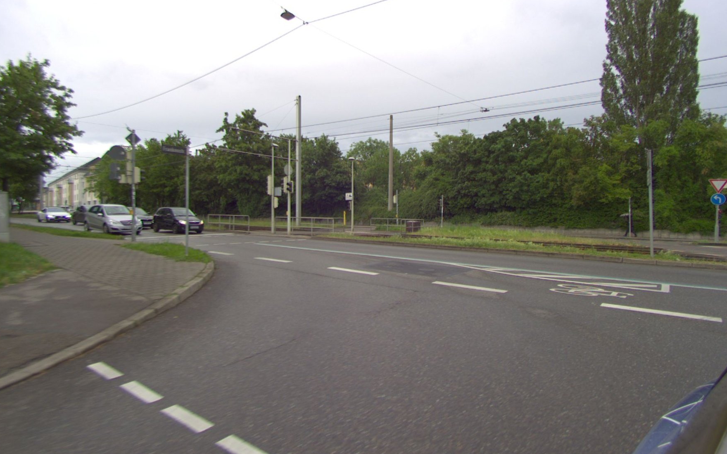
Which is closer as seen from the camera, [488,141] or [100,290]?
[100,290]

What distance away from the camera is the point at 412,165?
5809 centimetres

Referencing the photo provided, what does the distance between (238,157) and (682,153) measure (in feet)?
124

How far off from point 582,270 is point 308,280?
6.84 metres

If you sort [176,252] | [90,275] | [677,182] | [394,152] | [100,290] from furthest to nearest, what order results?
[394,152] → [677,182] → [176,252] → [90,275] → [100,290]

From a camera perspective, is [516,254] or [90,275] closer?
[90,275]

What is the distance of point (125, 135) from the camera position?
15.7 meters

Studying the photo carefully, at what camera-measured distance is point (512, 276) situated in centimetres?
930

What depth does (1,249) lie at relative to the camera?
27.9 feet

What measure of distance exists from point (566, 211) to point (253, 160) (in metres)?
29.2

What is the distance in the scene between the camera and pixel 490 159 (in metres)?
40.4

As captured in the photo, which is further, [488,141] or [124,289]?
[488,141]

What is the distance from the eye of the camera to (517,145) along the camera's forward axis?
37979 mm

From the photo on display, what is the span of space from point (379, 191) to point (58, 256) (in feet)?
145

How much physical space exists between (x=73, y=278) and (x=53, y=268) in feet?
4.72

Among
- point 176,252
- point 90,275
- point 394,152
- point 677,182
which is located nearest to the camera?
point 90,275

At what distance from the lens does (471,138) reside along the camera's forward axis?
137 ft

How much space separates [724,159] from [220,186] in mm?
47013

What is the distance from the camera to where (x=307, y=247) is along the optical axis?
15.2 meters

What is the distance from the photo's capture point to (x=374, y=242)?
58.1 ft

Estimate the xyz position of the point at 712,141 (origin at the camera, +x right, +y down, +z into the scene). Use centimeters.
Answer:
(2608, -616, 3170)

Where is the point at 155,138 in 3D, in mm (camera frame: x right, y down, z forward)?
(-25879, -10580, 49716)

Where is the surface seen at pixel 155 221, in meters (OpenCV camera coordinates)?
(-12.74, -0.36, 24.56)
